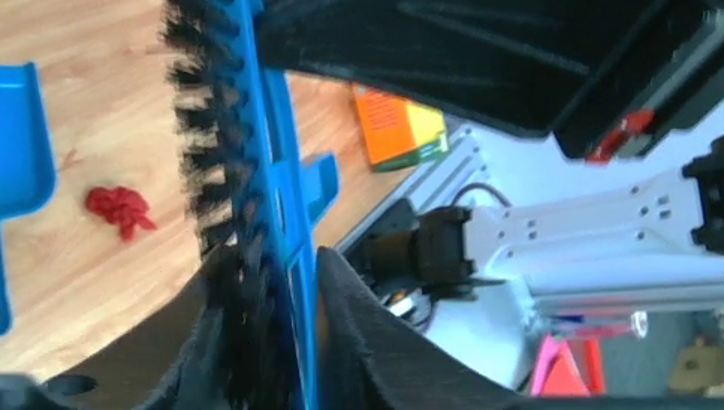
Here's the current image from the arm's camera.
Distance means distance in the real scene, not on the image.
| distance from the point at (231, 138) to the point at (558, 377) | 961 mm. |
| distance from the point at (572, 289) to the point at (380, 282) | 411 mm. |
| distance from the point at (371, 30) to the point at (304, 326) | 70 mm. |
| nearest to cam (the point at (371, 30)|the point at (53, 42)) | The point at (371, 30). |
